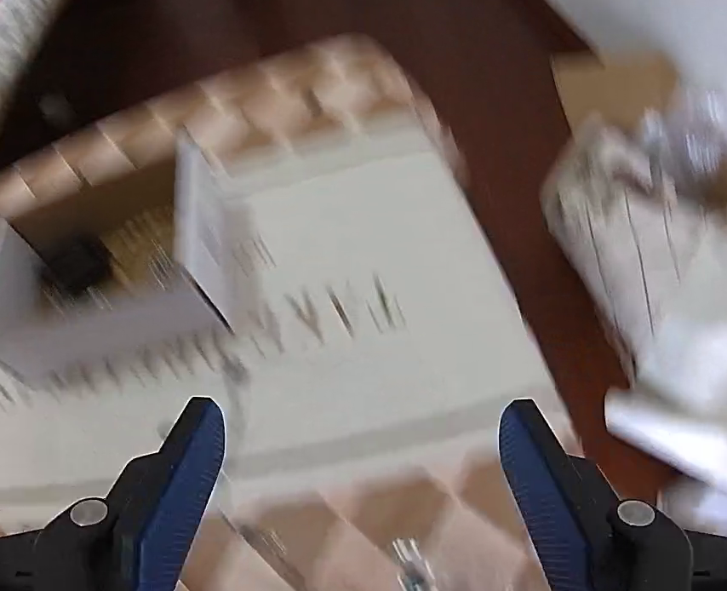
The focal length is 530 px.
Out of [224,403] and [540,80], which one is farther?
[540,80]

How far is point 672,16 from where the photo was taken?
26.58 inches

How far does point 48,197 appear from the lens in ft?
1.139

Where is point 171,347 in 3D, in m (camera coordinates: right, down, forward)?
(-0.130, 0.036, 0.338)

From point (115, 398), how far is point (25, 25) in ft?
3.241

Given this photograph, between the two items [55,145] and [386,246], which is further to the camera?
[55,145]

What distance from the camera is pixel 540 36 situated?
3.782 ft

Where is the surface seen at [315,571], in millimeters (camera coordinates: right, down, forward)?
(-26, 151, 257)

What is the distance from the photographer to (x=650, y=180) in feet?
2.086

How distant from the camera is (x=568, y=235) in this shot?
65.7 centimetres

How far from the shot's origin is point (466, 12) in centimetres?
124.2

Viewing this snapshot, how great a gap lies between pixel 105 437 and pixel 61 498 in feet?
0.185

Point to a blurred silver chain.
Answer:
(415, 579)

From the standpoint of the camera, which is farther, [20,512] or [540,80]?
[540,80]

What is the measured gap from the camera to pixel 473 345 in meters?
0.310

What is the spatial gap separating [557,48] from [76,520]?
1.331 meters

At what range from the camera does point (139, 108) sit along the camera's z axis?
4.120 ft

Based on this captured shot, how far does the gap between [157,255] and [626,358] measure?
1.917 ft
